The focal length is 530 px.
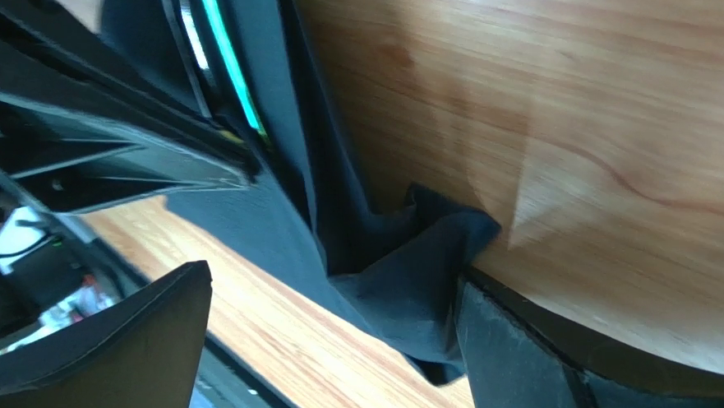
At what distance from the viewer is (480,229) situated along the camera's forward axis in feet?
0.45

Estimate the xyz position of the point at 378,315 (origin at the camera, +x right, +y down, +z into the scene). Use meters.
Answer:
(0.005, 0.032, 0.151)

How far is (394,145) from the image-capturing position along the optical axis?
14.4 centimetres

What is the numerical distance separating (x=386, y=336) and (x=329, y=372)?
0.12m

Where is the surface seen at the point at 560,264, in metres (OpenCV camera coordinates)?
(0.047, 0.014, 0.127)

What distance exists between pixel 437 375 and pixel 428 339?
0.116 feet

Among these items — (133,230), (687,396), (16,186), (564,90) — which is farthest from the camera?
(133,230)

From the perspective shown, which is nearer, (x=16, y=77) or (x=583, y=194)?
(x=583, y=194)

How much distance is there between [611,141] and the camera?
0.10 metres

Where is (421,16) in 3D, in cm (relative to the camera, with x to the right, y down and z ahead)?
(1.3, -4.1, 11.6)

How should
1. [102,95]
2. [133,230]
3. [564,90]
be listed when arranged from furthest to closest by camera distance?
1. [133,230]
2. [102,95]
3. [564,90]

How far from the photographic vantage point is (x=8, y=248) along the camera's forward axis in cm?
54.5

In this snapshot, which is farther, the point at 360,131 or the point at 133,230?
the point at 133,230

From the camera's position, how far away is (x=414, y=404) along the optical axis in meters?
0.22

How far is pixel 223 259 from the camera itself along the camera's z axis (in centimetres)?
28.5

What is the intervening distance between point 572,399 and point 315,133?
0.10 metres

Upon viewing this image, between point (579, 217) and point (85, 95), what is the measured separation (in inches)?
5.51

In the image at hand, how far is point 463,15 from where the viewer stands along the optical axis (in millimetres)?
109

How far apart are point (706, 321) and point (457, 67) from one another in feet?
0.24

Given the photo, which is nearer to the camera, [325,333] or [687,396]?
[687,396]

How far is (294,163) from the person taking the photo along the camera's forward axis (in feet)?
0.54

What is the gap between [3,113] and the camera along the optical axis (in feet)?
0.55
